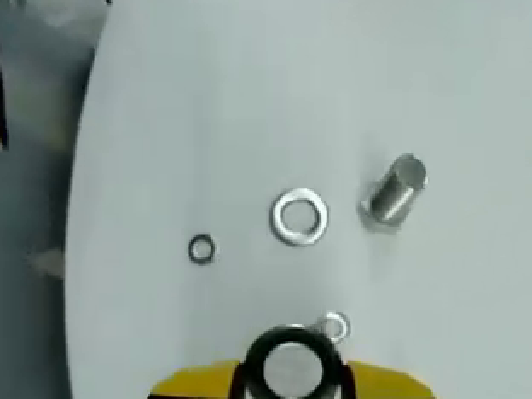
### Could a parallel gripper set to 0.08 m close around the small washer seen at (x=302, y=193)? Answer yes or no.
Yes

